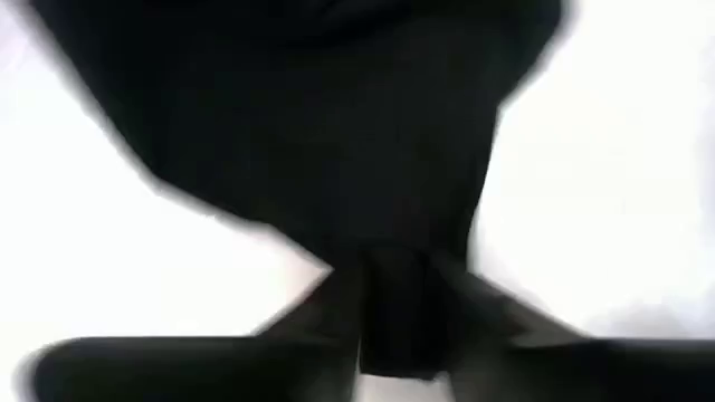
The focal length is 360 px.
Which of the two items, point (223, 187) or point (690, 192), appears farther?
point (223, 187)

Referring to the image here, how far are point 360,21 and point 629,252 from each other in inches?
4.67

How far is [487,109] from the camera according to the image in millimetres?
118

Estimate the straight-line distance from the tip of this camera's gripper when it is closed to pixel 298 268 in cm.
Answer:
3.5

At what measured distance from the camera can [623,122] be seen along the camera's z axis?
106mm

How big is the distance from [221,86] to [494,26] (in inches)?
4.20

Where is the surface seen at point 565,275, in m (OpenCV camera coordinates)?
(0.059, 0.021, 0.103)

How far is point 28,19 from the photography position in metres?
0.182

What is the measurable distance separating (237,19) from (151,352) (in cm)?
15.5

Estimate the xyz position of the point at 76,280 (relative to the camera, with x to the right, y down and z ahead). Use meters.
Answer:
(-0.114, 0.031, 0.144)

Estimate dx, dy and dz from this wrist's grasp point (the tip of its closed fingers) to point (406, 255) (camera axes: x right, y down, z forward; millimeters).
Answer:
(4, -2, 7)

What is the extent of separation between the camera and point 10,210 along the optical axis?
159 millimetres

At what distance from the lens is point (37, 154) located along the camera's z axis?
163mm

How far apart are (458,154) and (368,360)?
0.071m

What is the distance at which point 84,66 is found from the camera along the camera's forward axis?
167 millimetres

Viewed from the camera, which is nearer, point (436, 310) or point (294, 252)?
point (436, 310)

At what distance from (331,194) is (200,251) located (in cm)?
5.4

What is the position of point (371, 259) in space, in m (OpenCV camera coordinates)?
(0.004, 0.018, 0.118)

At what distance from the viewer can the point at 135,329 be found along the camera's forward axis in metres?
0.134

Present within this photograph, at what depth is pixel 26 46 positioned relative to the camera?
17.8 centimetres

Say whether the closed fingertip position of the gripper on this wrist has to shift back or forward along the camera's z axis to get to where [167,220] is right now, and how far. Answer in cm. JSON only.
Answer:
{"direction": "forward", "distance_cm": 3.2}

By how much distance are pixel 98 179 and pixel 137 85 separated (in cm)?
4.4

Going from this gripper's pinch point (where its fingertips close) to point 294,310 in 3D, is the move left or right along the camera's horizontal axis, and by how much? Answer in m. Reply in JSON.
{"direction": "left", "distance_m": 0.023}

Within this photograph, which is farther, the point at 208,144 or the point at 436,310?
the point at 208,144

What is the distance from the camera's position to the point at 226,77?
0.488ft
